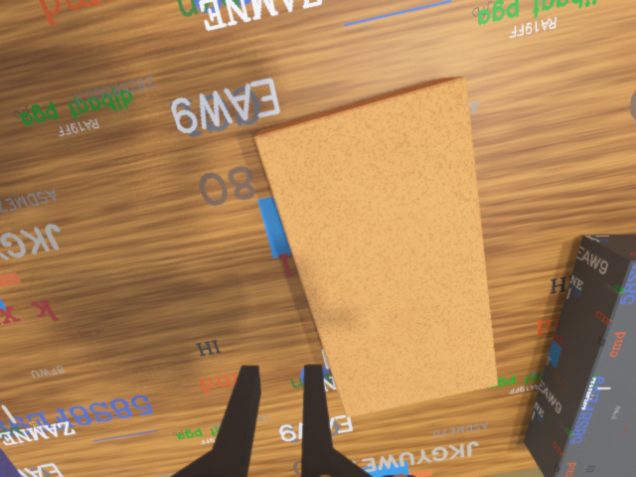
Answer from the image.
The lateral offset of the box seen at 389,242 from the gripper fingertips is 40 mm to the right.
With the gripper as reference, the surface at 187,143 sits to the left.
Measured from the fingertips, the surface at 26,444 is 219 mm away.
The separation between the fingertips and the surface at 550,310 measures 157 mm.
